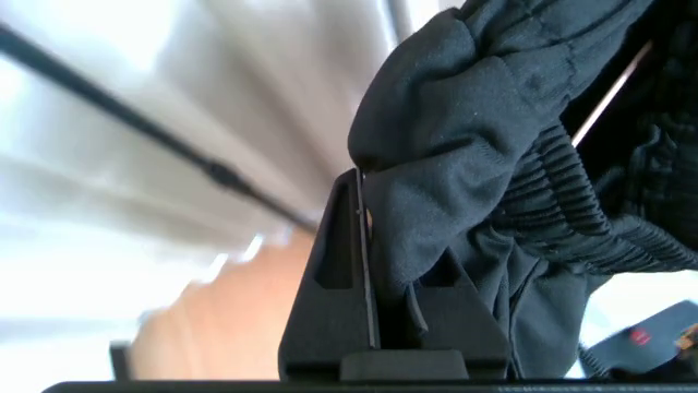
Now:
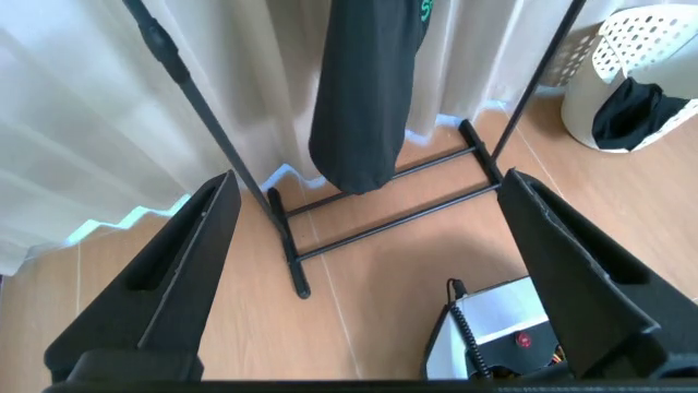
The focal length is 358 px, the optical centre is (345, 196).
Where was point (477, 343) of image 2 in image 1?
[586, 347]
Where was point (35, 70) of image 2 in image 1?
[111, 194]
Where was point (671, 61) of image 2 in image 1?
out of view
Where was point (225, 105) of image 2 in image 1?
[274, 162]
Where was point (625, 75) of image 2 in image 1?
out of view
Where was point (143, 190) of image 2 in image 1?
[219, 248]
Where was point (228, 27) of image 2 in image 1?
[263, 100]
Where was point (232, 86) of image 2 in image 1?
[278, 145]
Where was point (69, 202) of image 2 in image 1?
[161, 276]
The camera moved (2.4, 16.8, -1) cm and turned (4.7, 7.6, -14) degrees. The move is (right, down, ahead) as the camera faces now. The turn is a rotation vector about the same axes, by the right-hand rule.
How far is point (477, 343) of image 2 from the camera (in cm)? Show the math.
In image 1: (586, 347)
Lens distortion: small
Corrected for the turn = (586, 347) rotated by (-4.7, -7.6, 14) degrees = (487, 418)
Parallax in y = 418 − 343 = 75 px
Pixels from centre = 418 − 196 = 222 px
Depth = (focal length × move down − pixels from centre × move ahead) ÷ parallax = (358 × 16.8 − 222 × (-1)) ÷ 75 = (6014.4 − (-222)) ÷ 75 = 6236.4 ÷ 75 = 83.2 cm
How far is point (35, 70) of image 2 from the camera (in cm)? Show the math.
In image 1: (111, 194)
Lens distortion: small
Corrected for the turn = (111, 194) rotated by (-4.7, -7.6, 14) degrees = (43, 156)
Parallax in y = 156 − 70 = 86 px
Pixels from centre = 156 − 196 = -40 px
Depth = (focal length × move down − pixels from centre × move ahead) ÷ parallax = (358 × 16.8 − (-40) × (-1)) ÷ 86 = (6014.4 − 40) ÷ 86 = 5974.4 ÷ 86 = 69.5 cm
